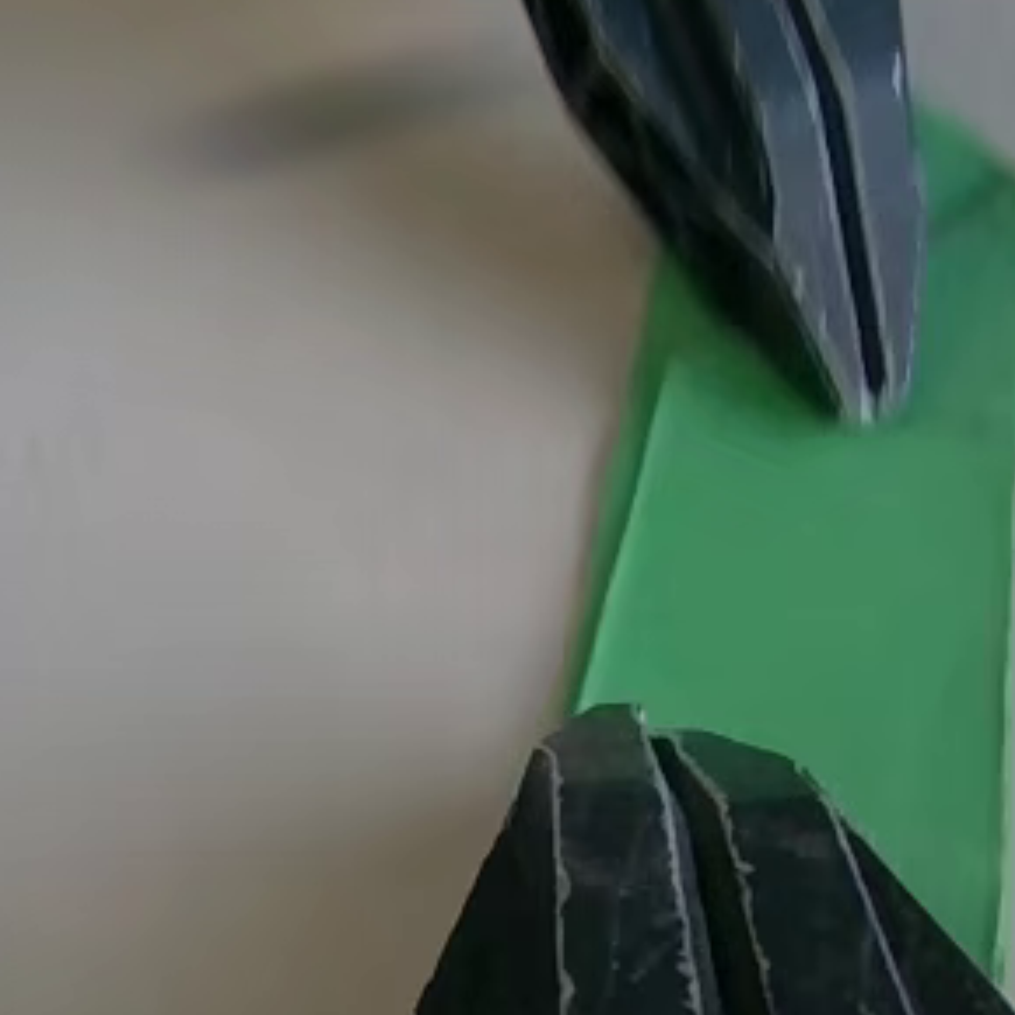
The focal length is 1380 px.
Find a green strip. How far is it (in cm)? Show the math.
Location: (799, 572)
Edges: (600, 528), (1013, 548)
Apparent size = √((1013 - 600)² + (548 - 528)²) = 413 px
True size ≈ 3.7 cm
Depth = focal length × true size / apparent size = 1380 × 3.7 / 413 = 12.4 cm
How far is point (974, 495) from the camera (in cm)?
12.4
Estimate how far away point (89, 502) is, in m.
0.128
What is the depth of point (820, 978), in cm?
6.5
